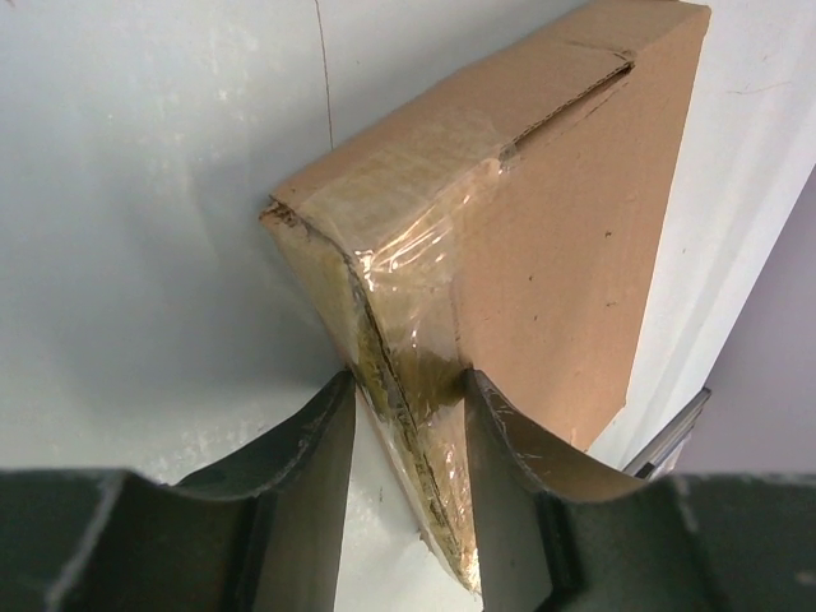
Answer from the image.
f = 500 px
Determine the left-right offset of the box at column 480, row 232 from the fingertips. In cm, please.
1.7cm to the right, roughly.
